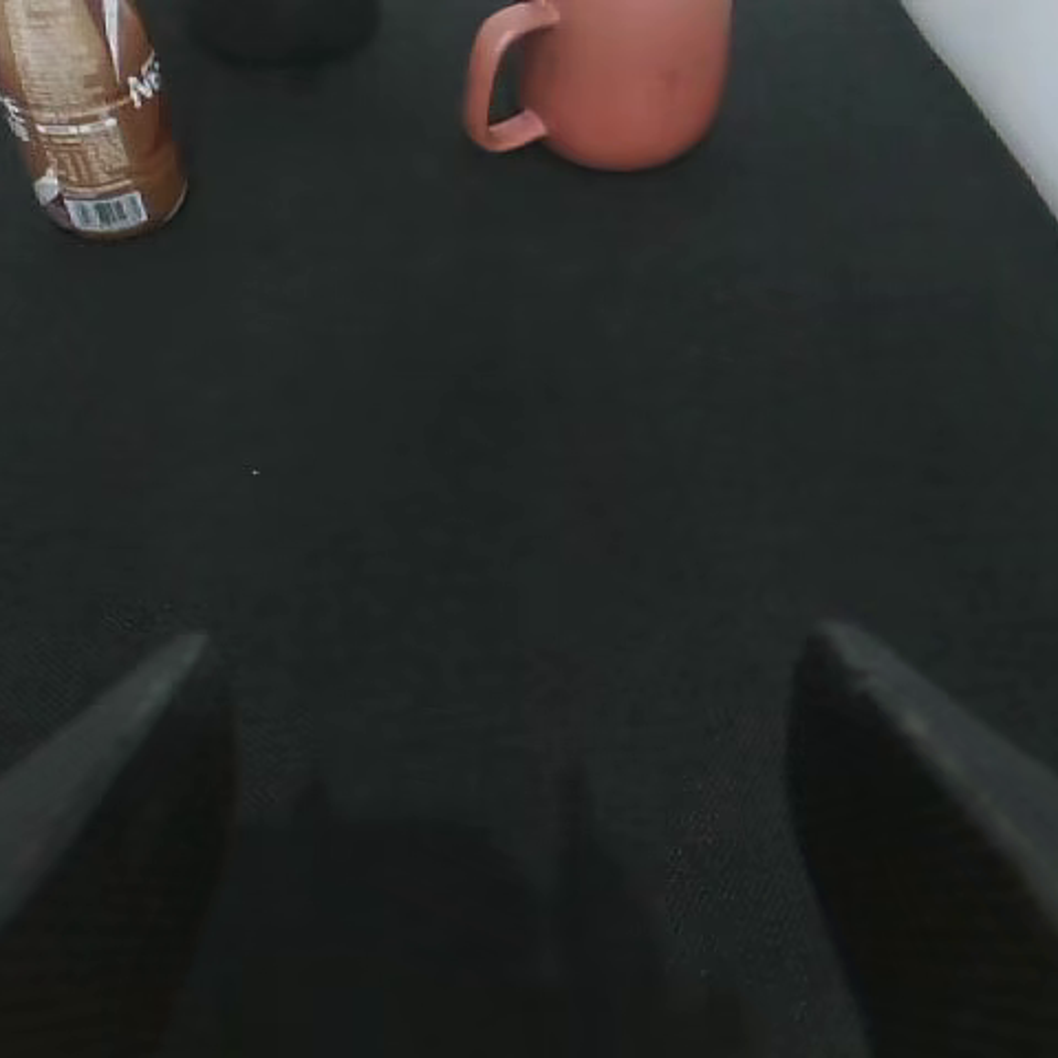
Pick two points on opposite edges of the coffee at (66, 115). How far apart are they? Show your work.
True size ~ 5.3 cm
Endpoints: (12, 127), (163, 94)
Size in pixels = sqrt((163 - 12)**2 + (127 - 94)**2) = 155 px
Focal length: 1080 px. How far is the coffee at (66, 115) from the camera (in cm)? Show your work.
Distance from the camera = focal length * true size / size in pixels = 1080 * 5.3 / 155 = 36.9 cm
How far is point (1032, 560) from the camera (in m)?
0.342
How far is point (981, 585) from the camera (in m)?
0.338
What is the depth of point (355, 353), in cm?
38.2
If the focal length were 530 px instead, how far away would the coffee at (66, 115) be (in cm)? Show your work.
Distance from the camera = focal length * true size / size in pixels = 530 * 5.3 / 155 = 18.1 cm
